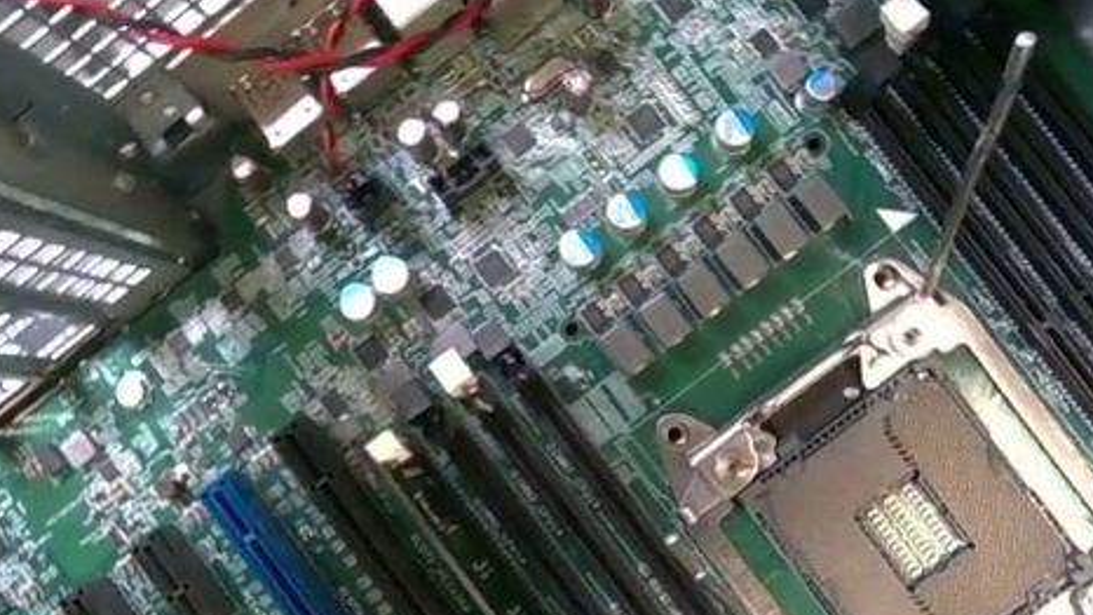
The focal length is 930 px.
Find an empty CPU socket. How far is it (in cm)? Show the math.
Location: (911, 536)
Opposite edges: (827, 601), (1004, 462)
Span in pixels = √((1004 − 827)² + (601 − 462)²) = 225 px
Actual span ≈ 4.8 cm
Depth = focal length × actual span ÷ span in pixels = 930 × 4.8 ÷ 225 = 19.8 cm
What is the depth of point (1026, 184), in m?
0.198
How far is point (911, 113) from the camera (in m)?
0.199
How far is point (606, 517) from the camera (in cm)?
20.4
